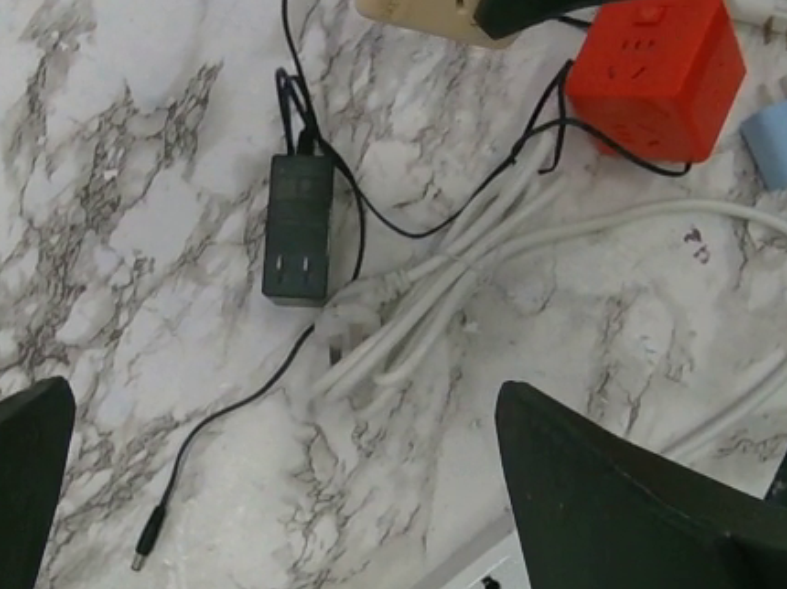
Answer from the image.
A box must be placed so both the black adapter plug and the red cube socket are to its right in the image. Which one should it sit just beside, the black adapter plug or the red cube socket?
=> the black adapter plug
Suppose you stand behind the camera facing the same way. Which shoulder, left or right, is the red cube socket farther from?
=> left
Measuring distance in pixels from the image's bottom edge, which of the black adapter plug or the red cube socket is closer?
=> the black adapter plug
